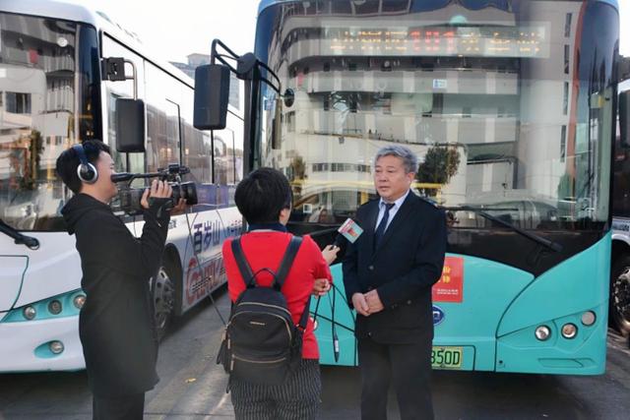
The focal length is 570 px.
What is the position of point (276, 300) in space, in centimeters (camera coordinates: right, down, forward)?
(-14, 34, 210)

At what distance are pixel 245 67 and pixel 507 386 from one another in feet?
11.3

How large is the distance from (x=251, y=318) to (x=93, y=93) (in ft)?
9.82

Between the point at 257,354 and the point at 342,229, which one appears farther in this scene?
the point at 342,229

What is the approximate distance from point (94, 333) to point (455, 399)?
10.3 feet

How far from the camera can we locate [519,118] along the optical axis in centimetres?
399

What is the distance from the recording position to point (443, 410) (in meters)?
4.32

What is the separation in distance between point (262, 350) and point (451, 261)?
2191mm

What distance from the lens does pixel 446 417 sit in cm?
418

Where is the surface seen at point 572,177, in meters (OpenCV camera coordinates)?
(1.81, -0.23, 3.96)

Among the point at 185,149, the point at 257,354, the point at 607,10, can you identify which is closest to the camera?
the point at 257,354

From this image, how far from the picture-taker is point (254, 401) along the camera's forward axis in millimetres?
2207

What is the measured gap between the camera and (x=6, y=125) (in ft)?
13.8

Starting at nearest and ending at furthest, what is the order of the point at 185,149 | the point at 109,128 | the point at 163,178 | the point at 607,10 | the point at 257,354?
the point at 257,354 < the point at 163,178 < the point at 607,10 < the point at 109,128 < the point at 185,149

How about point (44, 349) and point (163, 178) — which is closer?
point (163, 178)

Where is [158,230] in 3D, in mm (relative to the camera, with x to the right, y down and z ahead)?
(-682, 90, 2469)

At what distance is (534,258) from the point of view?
3.92 meters

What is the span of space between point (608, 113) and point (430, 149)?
4.12ft

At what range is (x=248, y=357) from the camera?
2121mm

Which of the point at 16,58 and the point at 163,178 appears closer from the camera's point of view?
the point at 163,178

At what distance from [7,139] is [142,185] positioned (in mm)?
1378

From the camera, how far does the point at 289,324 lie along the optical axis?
209cm

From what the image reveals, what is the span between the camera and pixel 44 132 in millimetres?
4227
